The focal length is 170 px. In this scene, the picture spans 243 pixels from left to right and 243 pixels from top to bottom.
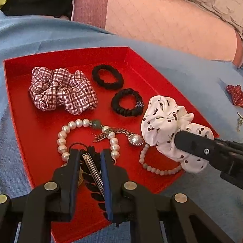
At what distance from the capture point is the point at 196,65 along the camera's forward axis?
0.458 metres

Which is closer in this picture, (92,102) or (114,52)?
(92,102)

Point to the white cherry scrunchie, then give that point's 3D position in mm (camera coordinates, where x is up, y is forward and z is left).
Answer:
(167, 122), at (-2, 159, -45)

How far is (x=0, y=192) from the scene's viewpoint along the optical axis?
0.369 ft

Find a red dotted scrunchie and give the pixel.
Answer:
[239, 97]

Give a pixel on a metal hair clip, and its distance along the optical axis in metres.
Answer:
(93,171), 0.113 metres

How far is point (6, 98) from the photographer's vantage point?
180 mm

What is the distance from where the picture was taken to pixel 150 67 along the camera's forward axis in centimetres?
27.9

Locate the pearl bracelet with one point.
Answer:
[65, 136]

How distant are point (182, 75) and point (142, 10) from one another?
0.258m

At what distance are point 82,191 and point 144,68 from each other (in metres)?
0.234

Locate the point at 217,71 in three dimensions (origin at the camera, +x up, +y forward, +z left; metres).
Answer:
(0.162, 0.491, -0.345)

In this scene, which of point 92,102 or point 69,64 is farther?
point 69,64

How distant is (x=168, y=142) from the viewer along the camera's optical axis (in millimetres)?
159

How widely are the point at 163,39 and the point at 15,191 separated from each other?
1.909ft

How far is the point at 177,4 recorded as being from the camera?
0.454 m

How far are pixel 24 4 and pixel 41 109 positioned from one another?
17.55 inches

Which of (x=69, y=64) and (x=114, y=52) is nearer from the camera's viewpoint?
(x=69, y=64)

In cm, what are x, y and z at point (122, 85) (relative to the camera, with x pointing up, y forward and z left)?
(5.9, 26.3, -0.2)

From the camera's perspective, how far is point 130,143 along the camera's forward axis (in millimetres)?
198

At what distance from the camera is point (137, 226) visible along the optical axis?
2.26 inches
